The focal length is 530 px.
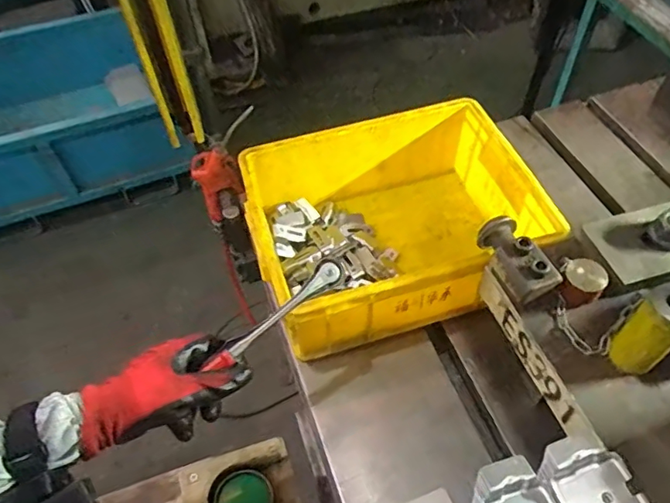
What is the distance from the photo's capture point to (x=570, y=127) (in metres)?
0.91

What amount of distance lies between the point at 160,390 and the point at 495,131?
524 mm

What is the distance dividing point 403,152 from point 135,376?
0.49 m

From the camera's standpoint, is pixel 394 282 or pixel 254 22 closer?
pixel 394 282

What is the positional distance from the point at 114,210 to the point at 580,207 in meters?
1.82

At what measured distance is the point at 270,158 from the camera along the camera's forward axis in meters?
0.70

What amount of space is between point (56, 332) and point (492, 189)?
6.096ft

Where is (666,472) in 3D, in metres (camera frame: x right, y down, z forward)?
(0.276, 0.184, 0.445)

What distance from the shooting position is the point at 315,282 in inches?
19.83

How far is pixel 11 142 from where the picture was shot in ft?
5.85

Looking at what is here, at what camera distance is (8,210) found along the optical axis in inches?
79.21

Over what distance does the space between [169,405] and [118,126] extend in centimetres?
169.4

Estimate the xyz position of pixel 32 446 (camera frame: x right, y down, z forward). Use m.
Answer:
(-0.232, 0.149, 0.409)

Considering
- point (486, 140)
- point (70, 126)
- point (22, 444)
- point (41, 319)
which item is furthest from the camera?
point (41, 319)

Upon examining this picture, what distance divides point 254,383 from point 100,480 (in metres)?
0.55

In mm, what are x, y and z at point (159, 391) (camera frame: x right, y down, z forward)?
(-144, 116, 439)

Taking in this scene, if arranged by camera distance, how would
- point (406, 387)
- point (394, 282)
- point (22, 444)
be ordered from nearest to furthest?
point (22, 444) < point (394, 282) < point (406, 387)

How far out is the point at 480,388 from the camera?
620 millimetres

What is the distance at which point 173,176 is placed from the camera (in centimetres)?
217.1

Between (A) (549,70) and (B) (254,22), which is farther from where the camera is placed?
(B) (254,22)

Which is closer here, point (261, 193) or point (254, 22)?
point (261, 193)

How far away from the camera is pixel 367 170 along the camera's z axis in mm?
776

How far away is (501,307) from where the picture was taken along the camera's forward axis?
0.56 metres
